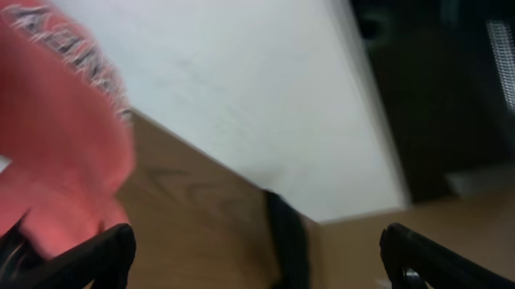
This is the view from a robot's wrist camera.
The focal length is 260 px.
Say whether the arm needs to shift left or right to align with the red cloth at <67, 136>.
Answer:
left
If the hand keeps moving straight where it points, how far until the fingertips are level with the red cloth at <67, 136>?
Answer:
around 11.2 cm
